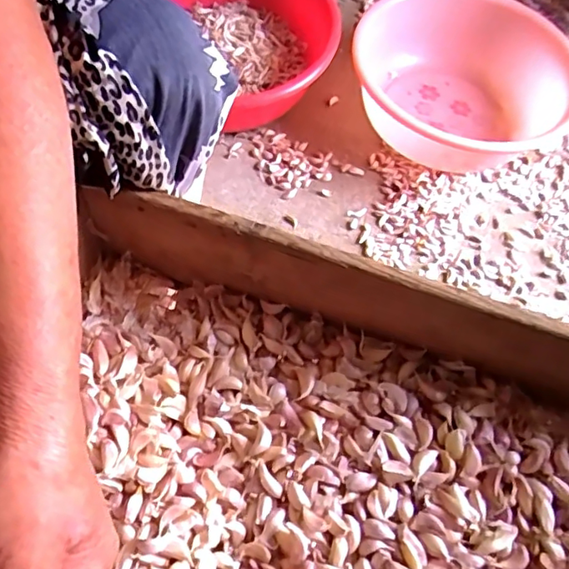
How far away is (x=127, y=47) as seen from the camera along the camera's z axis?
304 millimetres

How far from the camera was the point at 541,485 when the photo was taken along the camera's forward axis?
36.8 cm

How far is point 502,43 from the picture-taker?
0.95m

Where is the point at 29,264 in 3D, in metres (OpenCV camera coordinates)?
(-0.122, -0.010, 0.256)

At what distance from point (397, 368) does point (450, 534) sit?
0.11 m

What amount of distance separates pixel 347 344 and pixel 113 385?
16.5 centimetres

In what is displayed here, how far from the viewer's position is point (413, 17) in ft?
3.02

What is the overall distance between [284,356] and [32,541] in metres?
0.20

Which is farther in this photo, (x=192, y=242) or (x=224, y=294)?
(x=224, y=294)

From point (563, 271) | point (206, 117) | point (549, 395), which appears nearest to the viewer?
point (206, 117)

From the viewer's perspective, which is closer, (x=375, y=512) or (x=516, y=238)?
(x=375, y=512)

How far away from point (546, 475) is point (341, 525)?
5.42 inches

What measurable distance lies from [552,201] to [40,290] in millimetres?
862

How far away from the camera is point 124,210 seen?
14.42 inches

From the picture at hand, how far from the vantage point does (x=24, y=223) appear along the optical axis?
25.7 centimetres

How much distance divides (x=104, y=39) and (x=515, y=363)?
1.058 feet

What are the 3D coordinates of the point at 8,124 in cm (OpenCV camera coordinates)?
(-13.1, -7.6, 25.1)

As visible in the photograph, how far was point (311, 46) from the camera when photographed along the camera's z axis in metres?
0.99

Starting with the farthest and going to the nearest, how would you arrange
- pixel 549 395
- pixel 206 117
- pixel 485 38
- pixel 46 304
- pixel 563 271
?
1. pixel 485 38
2. pixel 563 271
3. pixel 549 395
4. pixel 206 117
5. pixel 46 304

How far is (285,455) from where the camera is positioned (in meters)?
0.37

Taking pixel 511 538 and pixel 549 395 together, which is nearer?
pixel 511 538

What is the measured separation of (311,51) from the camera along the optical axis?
100.5cm

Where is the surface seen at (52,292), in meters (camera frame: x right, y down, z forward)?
(-0.112, 0.004, 0.260)
